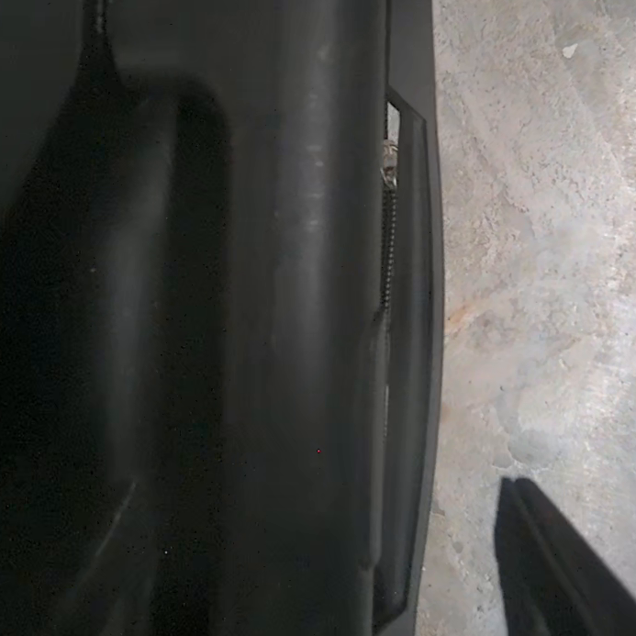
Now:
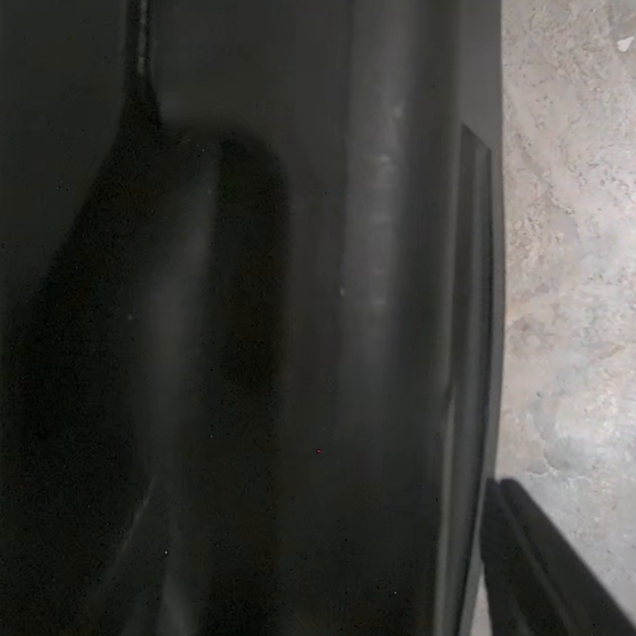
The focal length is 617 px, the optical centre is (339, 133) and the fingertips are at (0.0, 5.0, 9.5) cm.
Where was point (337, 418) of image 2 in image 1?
[274, 320]
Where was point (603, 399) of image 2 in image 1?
[563, 391]
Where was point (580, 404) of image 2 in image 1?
[541, 396]
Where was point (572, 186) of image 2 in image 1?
[525, 186]
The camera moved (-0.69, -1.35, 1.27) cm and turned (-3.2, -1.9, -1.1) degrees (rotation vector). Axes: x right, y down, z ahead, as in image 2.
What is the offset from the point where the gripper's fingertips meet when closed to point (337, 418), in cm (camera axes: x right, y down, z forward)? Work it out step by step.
Same point in image 1: (274, 320)
Lens distortion: small
Corrected for the turn = (274, 320) rotated by (3.2, 1.9, 1.1) degrees = (292, 281)
Disparity in y = 281 - 418 = -137 px
Pixels from centre = 281 - 133 = 148 px
Depth = (focal length × move down - pixels from centre × move ahead) / disparity = (617 × (-1.35) - 148 × 1.27) / (-137) = (-832.95 - 187.96) / (-137) = -1020.91 / (-137) = 7.5 cm
Right of the camera ≈ 0.0 cm
Down from the camera ≈ 3.2 cm
From the fingertips = (right, down, depth) - fingertips = (0.0, 3.2, 7.5) - (0.0, 5.0, 9.5) = (0.0, -1.8, -2.0) cm
If I closed now, would that point be between the fingertips? no
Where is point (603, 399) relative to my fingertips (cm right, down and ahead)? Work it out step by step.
Same point in image 1: (563, 391)
Lens distortion: small
Corrected for the turn = (563, 391) rotated by (3.2, 1.9, 1.1) degrees = (577, 359)
Disparity in y = 359 - 399 = -40 px
Pixels from centre = 359 - 133 = 226 px
Depth = (focal length × move down - pixels from centre × move ahead) / disparity = (617 × (-1.35) - 226 × 1.27) / (-40) = (-832.95 - 287.02) / (-40) = -1119.97 / (-40) = 28.0 cm
Right of the camera ≈ 12.0 cm
Down from the camera ≈ 11.3 cm
From the fingertips = (right, down, depth) - fingertips = (12.0, 11.3, 28.0) - (0.0, 5.0, 9.5) = (12.0, 6.3, 18.5) cm
If I closed now, would that point be between the fingertips? no
